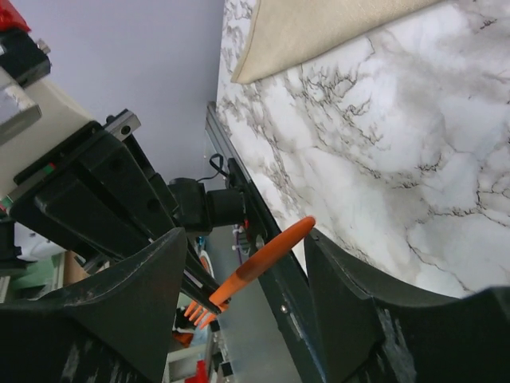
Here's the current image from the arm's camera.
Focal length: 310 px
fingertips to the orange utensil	1.9 centimeters
